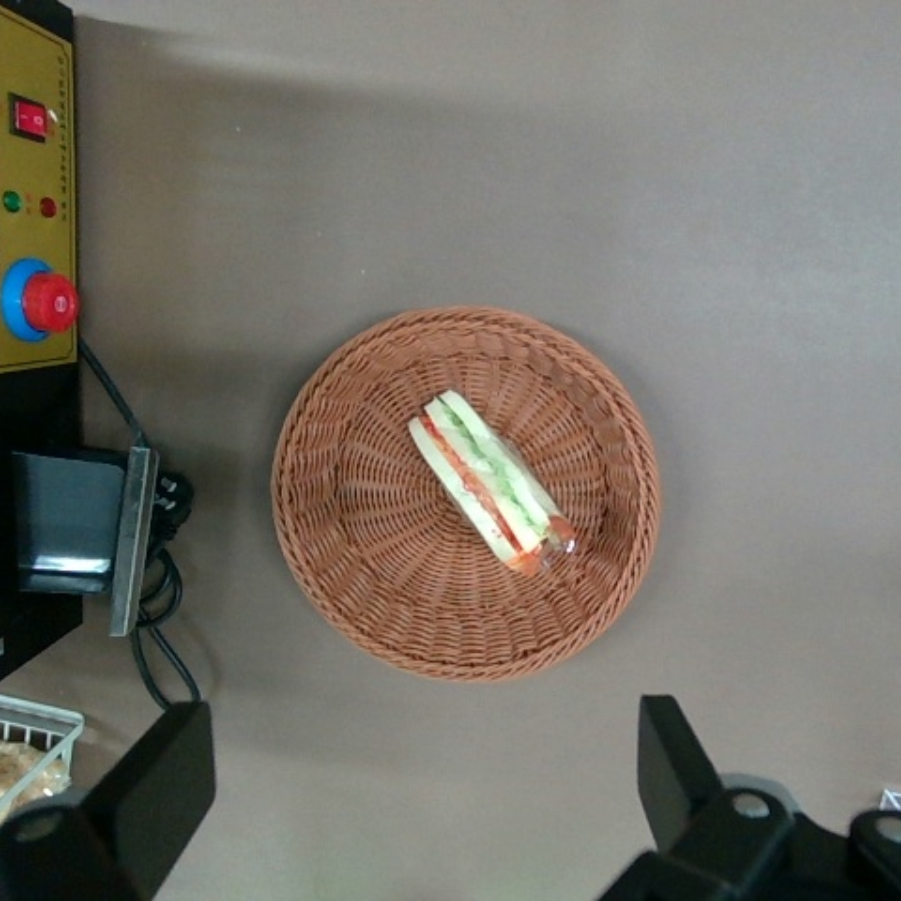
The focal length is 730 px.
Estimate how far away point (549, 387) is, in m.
0.565
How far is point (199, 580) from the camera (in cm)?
62.7
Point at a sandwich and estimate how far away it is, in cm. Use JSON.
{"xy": [488, 479], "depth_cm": 49.7}
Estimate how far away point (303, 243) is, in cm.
56.1
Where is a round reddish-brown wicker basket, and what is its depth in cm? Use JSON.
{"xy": [327, 545], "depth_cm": 58.4}
